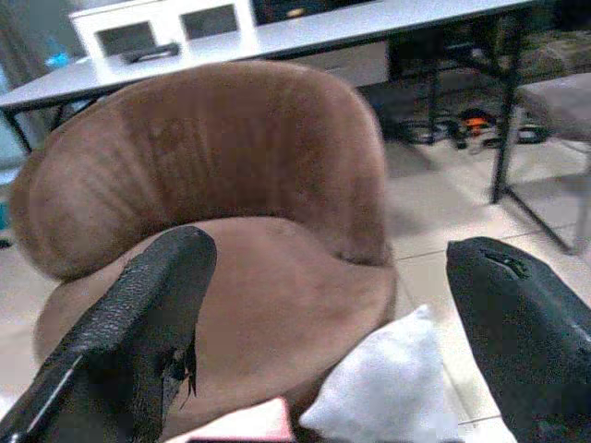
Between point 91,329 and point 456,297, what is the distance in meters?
0.08

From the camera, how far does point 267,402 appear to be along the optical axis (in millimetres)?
543

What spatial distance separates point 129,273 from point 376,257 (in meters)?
0.68

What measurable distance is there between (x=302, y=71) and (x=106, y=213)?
1.811ft

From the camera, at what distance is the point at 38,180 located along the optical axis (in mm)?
804

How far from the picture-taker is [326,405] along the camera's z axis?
20.15 inches

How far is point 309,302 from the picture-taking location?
65.9 centimetres

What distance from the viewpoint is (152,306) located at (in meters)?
0.07

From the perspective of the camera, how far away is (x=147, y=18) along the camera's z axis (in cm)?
145.1

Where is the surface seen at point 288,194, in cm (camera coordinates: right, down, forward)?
(-2.2, -6.2, 86.0)

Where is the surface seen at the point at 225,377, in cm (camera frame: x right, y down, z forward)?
(-10.9, 23.4, 56.6)

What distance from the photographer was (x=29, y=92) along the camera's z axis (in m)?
1.10

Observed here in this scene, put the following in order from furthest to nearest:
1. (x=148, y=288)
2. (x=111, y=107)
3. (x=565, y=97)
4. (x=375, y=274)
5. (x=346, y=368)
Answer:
1. (x=565, y=97)
2. (x=111, y=107)
3. (x=375, y=274)
4. (x=346, y=368)
5. (x=148, y=288)

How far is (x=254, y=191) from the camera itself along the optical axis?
2.983ft

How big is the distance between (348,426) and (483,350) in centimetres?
49.1

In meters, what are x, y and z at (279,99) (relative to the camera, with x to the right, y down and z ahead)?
(-0.042, -0.269, 0.828)

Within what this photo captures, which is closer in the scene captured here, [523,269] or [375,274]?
[523,269]

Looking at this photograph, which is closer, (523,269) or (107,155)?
(523,269)

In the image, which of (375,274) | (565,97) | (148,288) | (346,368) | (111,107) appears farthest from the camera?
(565,97)

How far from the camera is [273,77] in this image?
33.32 inches

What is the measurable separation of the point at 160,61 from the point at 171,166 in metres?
0.48

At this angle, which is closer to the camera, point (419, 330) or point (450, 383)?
point (419, 330)

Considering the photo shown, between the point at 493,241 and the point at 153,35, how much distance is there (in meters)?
1.70
